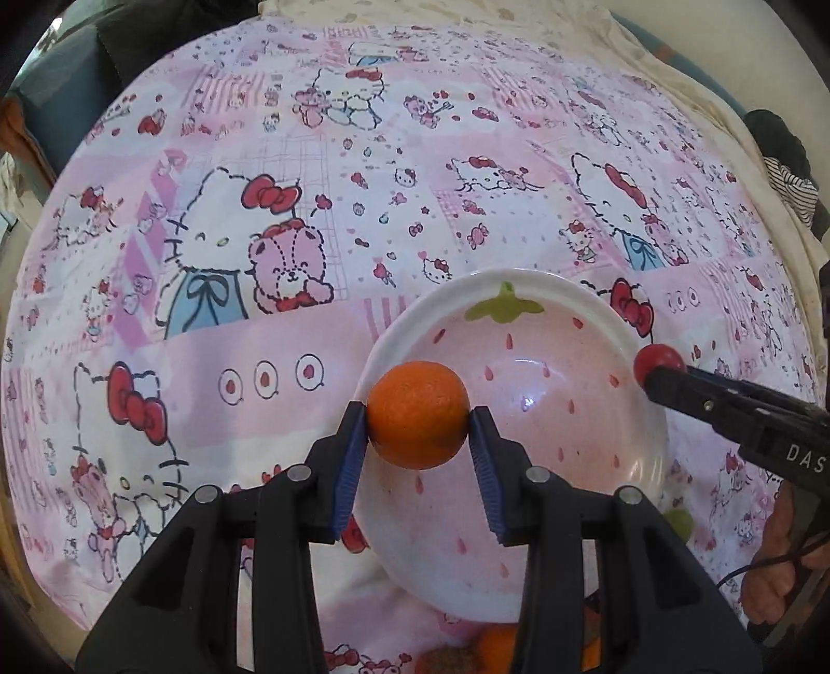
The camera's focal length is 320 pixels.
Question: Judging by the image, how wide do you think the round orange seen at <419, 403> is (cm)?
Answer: I'd put it at 3.6 centimeters.

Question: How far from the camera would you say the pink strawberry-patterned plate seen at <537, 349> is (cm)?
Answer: About 19.0 centimeters.

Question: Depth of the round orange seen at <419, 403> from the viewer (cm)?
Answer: The depth is 10.6 centimeters.

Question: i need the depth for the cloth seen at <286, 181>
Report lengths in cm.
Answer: 18.9 centimeters or so.

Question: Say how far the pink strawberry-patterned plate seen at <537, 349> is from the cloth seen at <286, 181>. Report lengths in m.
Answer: It comes to 0.201 meters.

